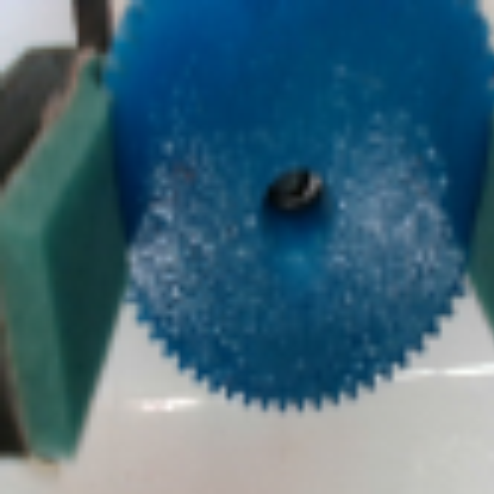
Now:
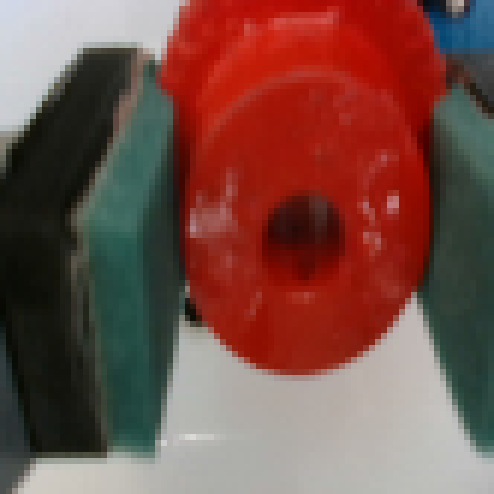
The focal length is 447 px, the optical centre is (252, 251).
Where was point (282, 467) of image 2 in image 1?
[204, 441]
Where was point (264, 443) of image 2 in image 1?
[184, 412]
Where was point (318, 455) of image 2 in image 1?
[242, 432]
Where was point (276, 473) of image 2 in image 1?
[198, 447]
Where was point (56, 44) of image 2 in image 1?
out of view
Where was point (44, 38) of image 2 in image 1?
out of view
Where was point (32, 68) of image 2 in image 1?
out of view
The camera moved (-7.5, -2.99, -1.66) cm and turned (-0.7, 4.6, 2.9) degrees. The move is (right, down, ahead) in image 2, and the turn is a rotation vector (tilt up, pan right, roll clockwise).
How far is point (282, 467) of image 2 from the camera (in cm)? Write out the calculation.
Same point in image 1: (204, 441)
Lens distortion: too large to triangulate
Estimated depth ≈ 31.7 cm
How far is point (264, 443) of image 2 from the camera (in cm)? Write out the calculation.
Same point in image 1: (184, 412)
Lens distortion: too large to triangulate
Estimated depth ≈ 31.1 cm
